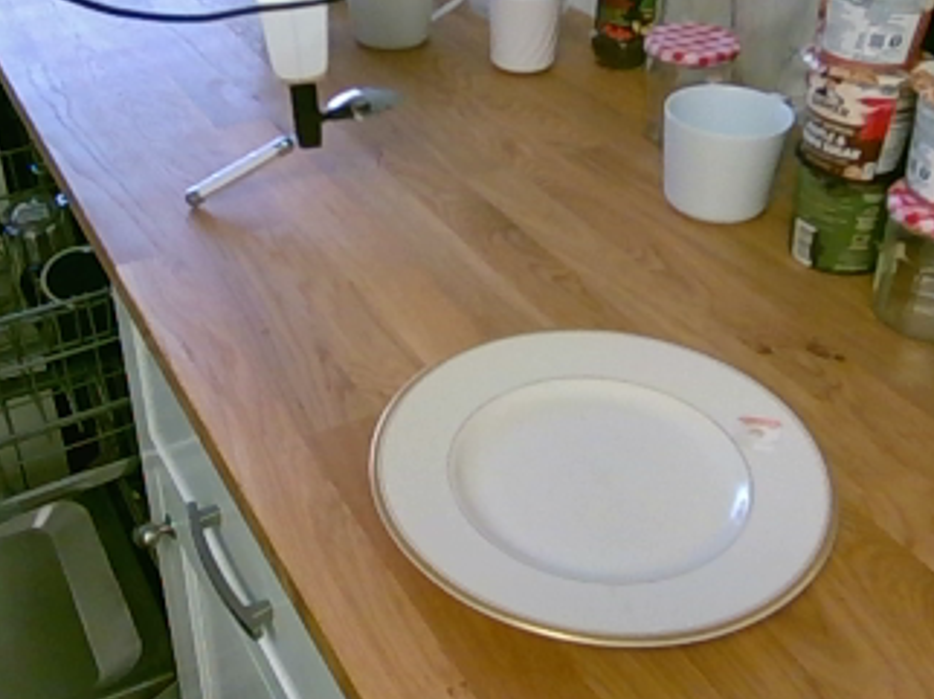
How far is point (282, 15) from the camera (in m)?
0.735
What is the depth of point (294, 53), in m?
0.748
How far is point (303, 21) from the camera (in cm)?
73.8
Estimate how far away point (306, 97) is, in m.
0.859
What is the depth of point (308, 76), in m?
0.760
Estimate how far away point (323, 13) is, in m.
0.737
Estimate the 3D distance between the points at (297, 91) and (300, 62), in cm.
10.4
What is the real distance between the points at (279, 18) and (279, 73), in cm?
3.8
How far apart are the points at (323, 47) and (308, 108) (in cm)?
12.3
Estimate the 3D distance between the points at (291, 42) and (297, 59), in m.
0.013
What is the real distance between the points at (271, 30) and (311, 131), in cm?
15.4
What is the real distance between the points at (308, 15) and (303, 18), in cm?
0.4
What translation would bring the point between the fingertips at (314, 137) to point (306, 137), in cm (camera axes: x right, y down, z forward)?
-0.6, 0.1, -1.0
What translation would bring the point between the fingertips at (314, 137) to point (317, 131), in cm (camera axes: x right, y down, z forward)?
0.4, -0.3, -1.3
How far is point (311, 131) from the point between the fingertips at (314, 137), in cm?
1.4
